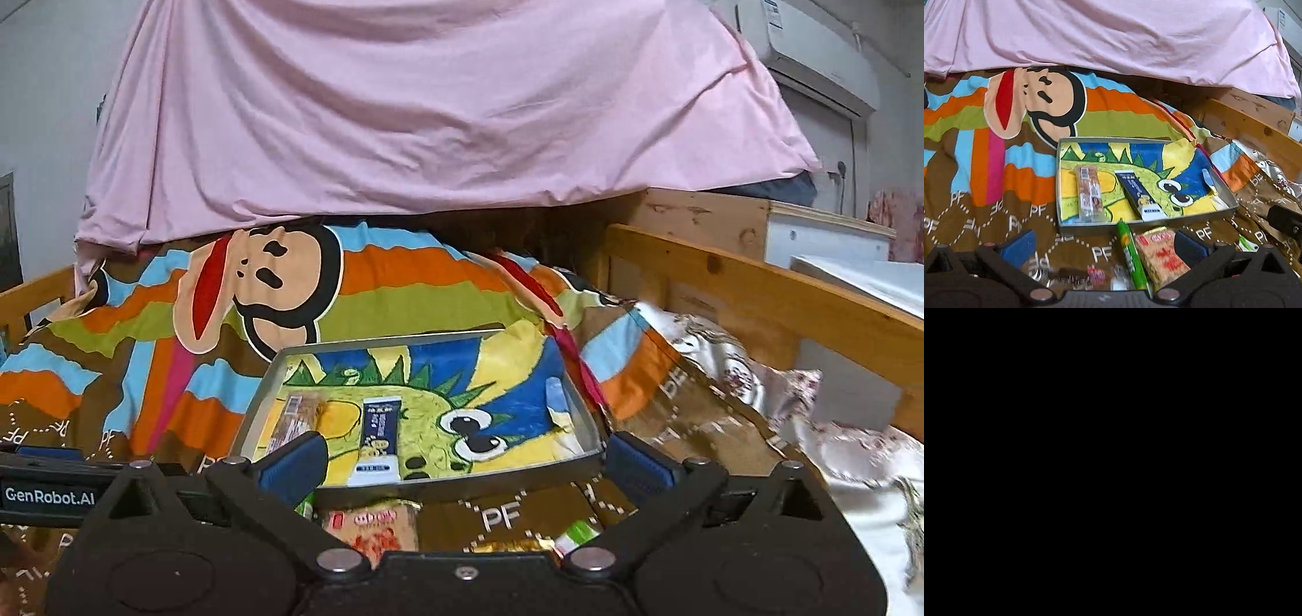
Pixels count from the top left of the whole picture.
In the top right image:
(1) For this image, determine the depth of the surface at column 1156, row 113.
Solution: 0.645 metres
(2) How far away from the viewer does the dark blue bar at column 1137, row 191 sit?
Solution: 0.395 metres
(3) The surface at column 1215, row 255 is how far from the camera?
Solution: 0.077 metres
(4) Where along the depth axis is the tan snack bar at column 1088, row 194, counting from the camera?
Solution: 0.359 metres
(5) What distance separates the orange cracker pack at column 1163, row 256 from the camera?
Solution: 0.263 metres
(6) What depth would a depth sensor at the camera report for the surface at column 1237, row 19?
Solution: 0.584 metres
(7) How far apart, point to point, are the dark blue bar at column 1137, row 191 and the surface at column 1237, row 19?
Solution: 0.725 metres
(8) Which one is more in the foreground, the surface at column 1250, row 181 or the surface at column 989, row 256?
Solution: the surface at column 989, row 256
